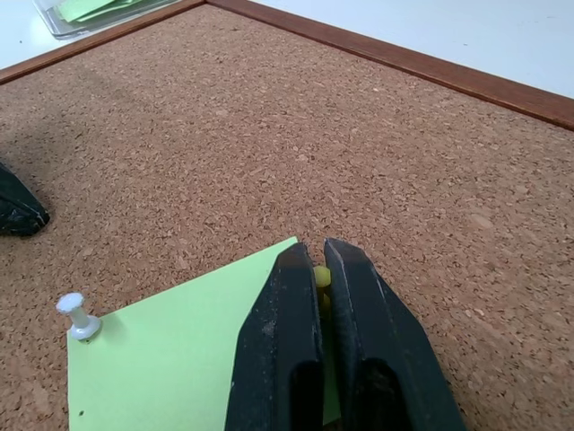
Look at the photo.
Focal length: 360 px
Depth reading at the point at [75, 202]? -> 13.9 centimetres
Is the point at [496, 332] less than 20 centimetres away from where the picture was taken? -> yes
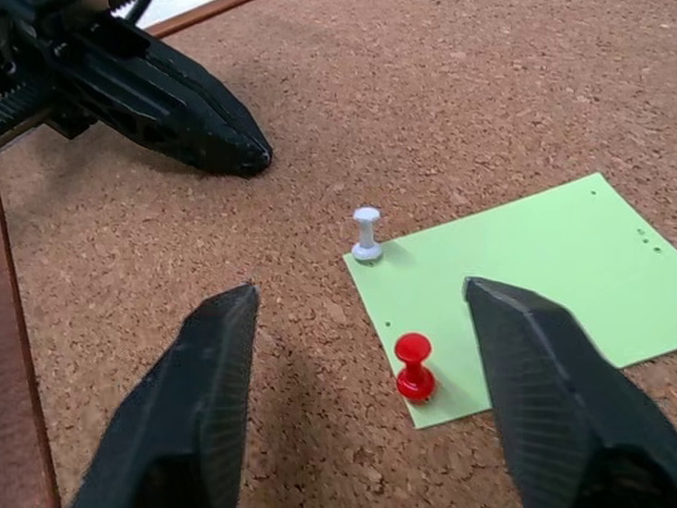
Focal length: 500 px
Depth reading at the point at [107, 122]? -> 16.3 centimetres
Is the point at [256, 340] less than 20 centimetres away from where the picture was taken? -> yes
